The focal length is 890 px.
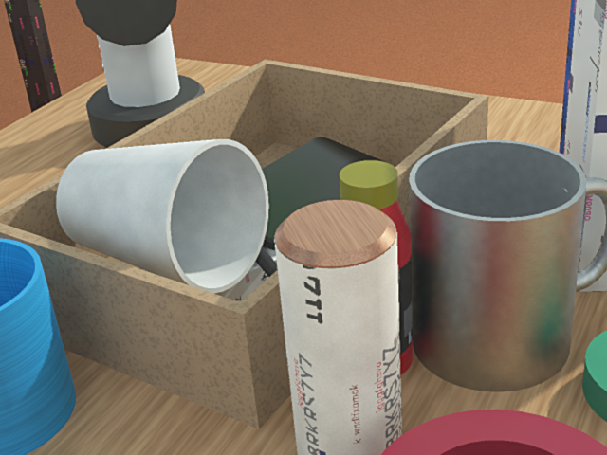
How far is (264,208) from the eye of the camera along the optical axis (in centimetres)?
55.1

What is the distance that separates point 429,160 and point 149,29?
336mm

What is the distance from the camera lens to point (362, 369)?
1.286 ft

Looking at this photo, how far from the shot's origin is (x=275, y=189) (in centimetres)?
61.0

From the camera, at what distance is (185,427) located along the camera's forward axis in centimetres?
47.6

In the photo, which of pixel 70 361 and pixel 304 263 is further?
pixel 70 361

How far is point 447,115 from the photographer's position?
66.2 cm

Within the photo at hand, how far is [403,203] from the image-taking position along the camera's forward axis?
0.561m

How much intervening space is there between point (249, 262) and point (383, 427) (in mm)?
164

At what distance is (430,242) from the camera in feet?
1.498

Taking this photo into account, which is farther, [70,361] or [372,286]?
[70,361]

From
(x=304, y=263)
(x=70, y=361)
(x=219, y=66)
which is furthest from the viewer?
(x=219, y=66)

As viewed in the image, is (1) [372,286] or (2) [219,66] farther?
(2) [219,66]

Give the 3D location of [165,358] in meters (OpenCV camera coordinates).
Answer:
(-0.075, 0.072, 0.489)

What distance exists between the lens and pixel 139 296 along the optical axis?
1.556ft

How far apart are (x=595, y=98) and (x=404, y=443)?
0.229m

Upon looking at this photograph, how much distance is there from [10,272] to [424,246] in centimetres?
22.8

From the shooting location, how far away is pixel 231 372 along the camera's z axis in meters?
0.461

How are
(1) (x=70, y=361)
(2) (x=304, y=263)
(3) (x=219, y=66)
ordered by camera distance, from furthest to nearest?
1. (3) (x=219, y=66)
2. (1) (x=70, y=361)
3. (2) (x=304, y=263)

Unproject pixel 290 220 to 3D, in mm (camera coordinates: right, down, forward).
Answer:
(-6, -3, 390)

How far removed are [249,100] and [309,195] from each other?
15.2 cm

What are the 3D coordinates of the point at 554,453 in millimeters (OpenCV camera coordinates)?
(107, 96, 375)

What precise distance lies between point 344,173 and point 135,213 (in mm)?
125
